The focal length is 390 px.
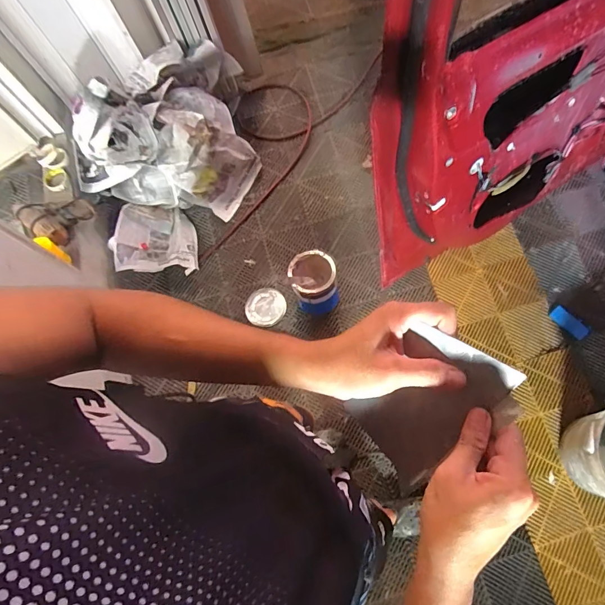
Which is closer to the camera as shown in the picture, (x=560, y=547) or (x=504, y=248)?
(x=560, y=547)

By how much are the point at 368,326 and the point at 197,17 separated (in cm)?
155.6

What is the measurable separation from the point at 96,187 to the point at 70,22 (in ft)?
1.579

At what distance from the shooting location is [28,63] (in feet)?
4.778

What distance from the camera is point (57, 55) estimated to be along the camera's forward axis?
4.912 feet

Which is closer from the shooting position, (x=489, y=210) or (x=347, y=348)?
(x=347, y=348)

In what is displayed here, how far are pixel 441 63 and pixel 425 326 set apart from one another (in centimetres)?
39.2

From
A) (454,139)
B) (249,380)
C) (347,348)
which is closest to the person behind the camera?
(347,348)

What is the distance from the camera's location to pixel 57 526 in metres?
0.198

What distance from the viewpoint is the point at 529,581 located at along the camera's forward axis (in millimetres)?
1037

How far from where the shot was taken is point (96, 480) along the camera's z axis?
23.9 centimetres

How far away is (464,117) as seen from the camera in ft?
2.008

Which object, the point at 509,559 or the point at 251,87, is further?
the point at 251,87

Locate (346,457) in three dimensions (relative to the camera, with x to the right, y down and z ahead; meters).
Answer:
(0.066, 0.219, 0.523)

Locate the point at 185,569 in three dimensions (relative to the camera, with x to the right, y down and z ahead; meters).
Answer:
(-0.067, 0.160, 0.230)

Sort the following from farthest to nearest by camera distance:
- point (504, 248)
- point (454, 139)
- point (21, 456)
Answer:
point (504, 248), point (454, 139), point (21, 456)

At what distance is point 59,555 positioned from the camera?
193 millimetres

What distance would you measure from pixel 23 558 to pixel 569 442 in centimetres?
146.9

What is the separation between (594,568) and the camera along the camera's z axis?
1008 mm

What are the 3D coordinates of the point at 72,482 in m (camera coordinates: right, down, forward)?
(-0.123, 0.101, 0.228)

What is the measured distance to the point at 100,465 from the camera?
0.814 feet

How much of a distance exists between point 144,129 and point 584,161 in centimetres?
138.4

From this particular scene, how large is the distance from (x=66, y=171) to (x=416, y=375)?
5.269 ft
